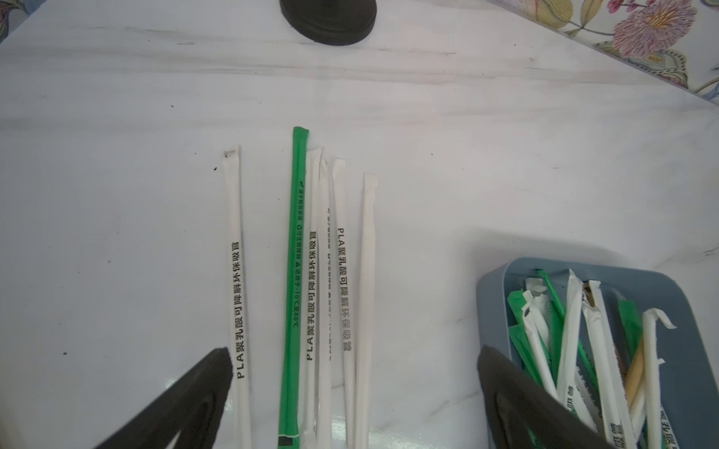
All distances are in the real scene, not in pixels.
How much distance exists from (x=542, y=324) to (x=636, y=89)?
0.41 meters

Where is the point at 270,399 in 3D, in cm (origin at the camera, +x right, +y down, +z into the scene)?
(-6.1, 11.3, 17.7)

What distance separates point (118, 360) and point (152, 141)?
15.7cm

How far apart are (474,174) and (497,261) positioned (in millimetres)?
87

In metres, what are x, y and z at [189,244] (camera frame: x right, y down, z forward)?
(-0.130, 0.014, 0.195)

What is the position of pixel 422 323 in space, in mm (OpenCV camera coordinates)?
(52, 77, 215)

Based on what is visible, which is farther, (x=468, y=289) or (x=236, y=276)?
(x=468, y=289)

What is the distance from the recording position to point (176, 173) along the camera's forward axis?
0.681 ft

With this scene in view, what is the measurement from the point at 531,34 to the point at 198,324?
1.717 ft

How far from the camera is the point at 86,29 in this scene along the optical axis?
0.747 ft

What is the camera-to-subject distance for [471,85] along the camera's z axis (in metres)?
0.31

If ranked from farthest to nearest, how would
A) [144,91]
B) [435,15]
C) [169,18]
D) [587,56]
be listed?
[587,56] > [435,15] > [169,18] > [144,91]

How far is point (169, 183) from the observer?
0.20 metres

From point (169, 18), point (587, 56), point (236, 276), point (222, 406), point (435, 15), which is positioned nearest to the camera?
point (222, 406)

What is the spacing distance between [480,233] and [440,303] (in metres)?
0.08

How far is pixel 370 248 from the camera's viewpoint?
22.4 cm

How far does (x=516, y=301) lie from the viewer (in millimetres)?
220

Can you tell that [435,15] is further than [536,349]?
Yes

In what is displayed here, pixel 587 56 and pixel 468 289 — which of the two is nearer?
pixel 468 289

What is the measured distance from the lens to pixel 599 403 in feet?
0.68

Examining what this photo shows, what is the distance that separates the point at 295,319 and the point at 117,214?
15.4 centimetres

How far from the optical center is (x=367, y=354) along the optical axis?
19.8cm

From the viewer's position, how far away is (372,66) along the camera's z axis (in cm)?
28.7
